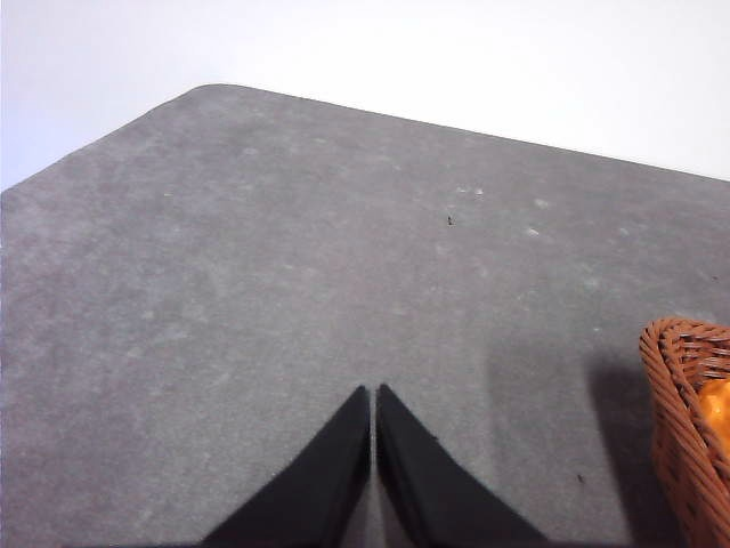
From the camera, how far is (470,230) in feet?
1.566

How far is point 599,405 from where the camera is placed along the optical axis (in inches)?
12.26

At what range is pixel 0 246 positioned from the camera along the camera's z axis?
349 millimetres

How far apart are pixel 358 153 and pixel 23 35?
524 millimetres

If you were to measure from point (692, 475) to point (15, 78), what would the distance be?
92.5 cm

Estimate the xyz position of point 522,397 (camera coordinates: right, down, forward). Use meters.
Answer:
(0.085, 0.074, 0.307)

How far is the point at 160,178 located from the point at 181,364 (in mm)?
238

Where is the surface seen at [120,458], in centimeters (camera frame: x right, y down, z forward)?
(-11.7, 8.3, 23.5)

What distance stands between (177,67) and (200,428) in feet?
2.058

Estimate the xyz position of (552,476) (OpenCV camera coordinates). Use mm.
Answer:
(87, 103, 264)

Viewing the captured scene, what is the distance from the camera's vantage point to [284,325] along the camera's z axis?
327 mm

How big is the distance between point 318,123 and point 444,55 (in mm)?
190

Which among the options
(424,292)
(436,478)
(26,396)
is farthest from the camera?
(424,292)

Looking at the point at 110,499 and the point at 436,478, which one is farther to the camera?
the point at 110,499

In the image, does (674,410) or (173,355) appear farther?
(173,355)

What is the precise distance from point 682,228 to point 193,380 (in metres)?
0.511

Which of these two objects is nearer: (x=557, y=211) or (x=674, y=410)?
(x=674, y=410)

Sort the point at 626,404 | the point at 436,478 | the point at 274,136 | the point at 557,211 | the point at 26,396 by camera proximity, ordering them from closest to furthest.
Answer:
the point at 436,478 < the point at 26,396 < the point at 626,404 < the point at 557,211 < the point at 274,136

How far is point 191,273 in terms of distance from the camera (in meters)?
0.356

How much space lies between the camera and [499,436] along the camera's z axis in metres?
0.280

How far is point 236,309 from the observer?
33.2 centimetres

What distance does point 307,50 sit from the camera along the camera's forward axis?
69.8 centimetres

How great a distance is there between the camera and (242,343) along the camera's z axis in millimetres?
308
